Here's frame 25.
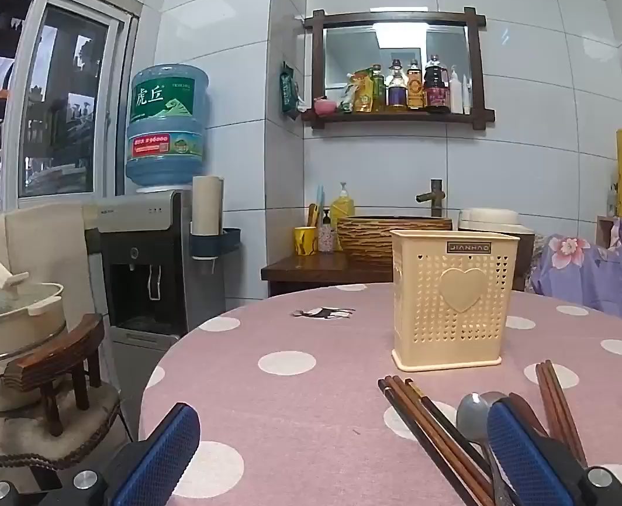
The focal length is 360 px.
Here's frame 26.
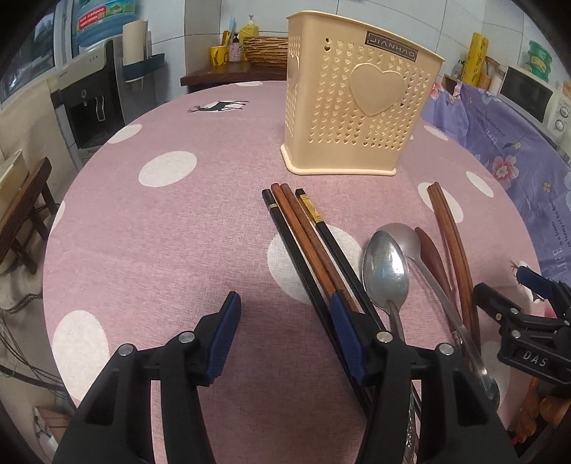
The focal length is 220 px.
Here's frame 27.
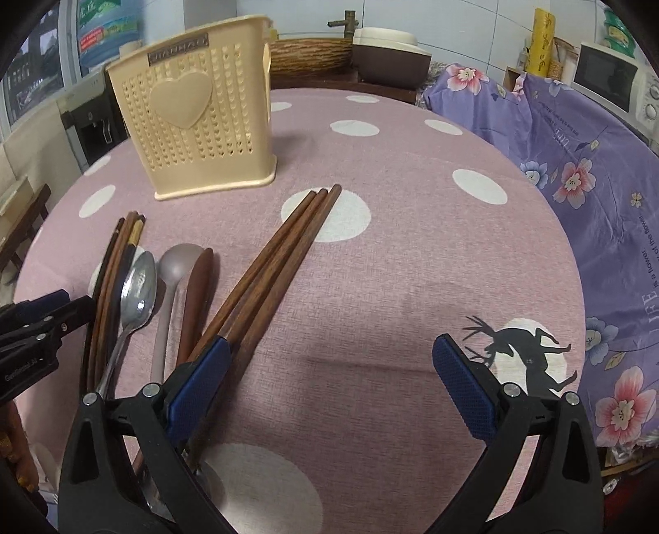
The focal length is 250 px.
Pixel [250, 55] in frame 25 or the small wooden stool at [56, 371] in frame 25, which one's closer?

The nearer one is the small wooden stool at [56, 371] in frame 25.

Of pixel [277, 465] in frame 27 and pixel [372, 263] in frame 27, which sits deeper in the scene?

I think pixel [372, 263] in frame 27.

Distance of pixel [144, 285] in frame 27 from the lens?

Depth: 0.13 m.

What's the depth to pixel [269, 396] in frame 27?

Depth: 0.11 m.

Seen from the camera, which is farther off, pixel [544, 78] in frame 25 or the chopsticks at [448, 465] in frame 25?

Farther: pixel [544, 78] in frame 25

